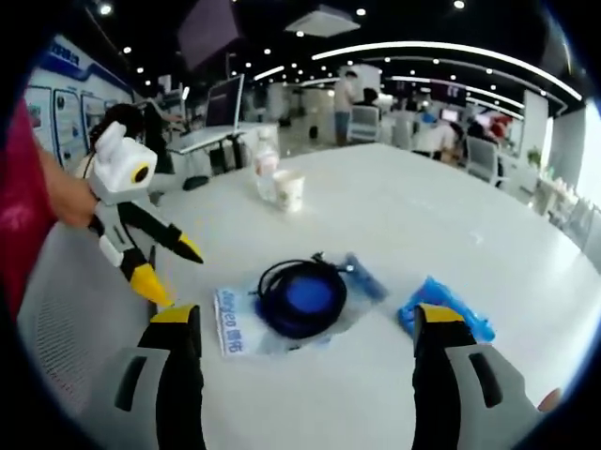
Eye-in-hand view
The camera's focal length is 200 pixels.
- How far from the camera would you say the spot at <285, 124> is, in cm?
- 467.4cm.
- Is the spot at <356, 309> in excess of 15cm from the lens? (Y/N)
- Y.
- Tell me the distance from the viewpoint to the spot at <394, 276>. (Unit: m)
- 0.279m.
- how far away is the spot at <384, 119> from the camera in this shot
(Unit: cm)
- 275.4cm.
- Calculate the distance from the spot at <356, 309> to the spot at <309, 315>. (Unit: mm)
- 58mm.
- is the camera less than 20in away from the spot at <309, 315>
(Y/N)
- Y.
